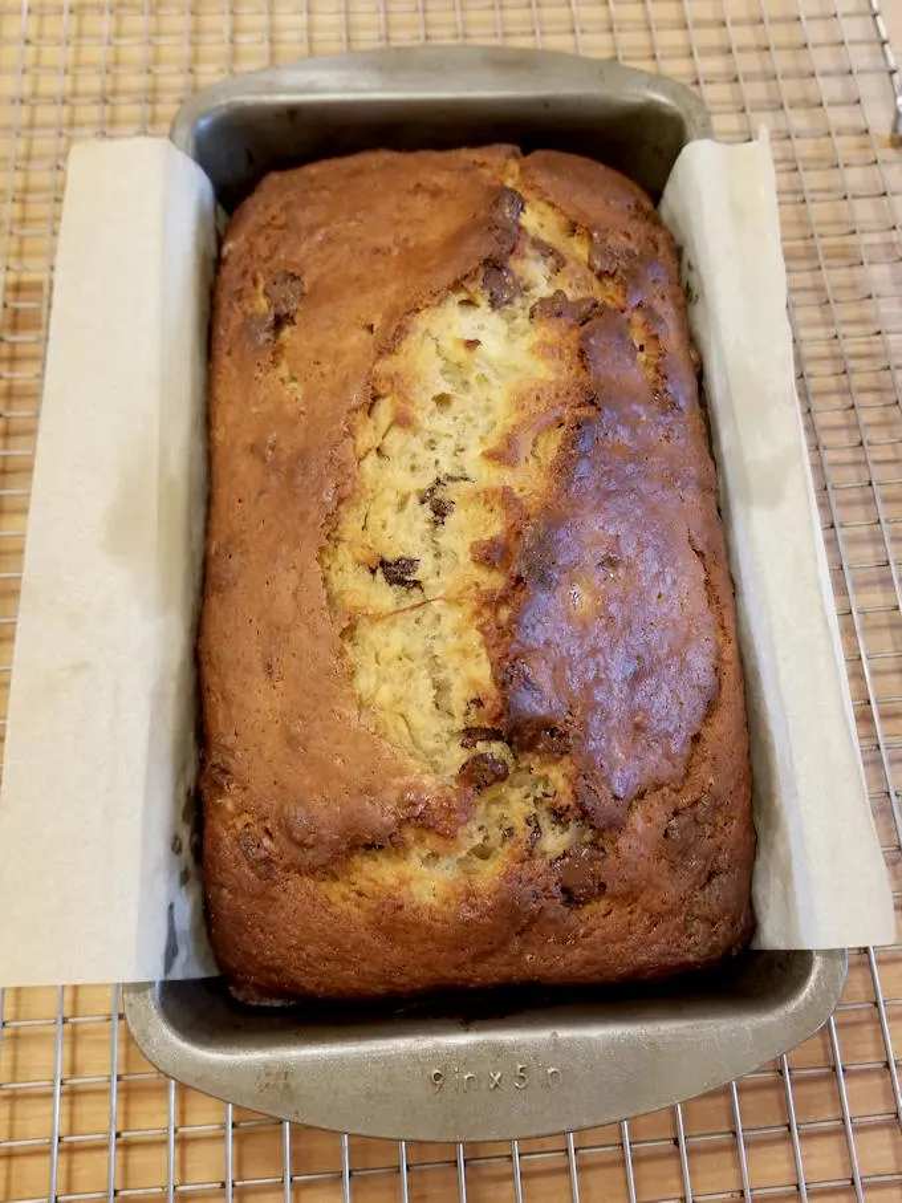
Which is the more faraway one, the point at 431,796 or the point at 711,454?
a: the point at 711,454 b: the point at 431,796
a
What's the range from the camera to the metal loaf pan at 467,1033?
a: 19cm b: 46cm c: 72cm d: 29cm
d
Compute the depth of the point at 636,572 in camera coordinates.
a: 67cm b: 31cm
b
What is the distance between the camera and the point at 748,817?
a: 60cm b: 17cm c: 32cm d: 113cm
c
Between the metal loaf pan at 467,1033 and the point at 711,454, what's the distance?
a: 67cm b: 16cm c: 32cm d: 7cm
b
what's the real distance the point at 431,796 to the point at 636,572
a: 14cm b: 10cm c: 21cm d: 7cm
d
